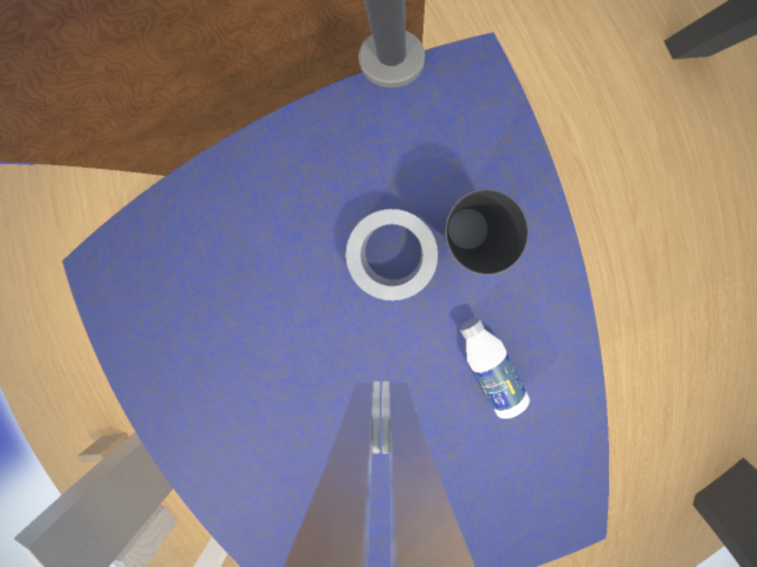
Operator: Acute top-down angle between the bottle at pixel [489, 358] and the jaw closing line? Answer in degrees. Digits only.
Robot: 58
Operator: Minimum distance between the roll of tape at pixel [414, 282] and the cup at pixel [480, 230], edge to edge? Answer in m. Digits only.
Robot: 0.014
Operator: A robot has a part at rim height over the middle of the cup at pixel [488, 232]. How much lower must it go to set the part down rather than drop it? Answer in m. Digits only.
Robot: 0.117
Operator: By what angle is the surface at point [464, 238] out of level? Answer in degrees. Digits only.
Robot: 0
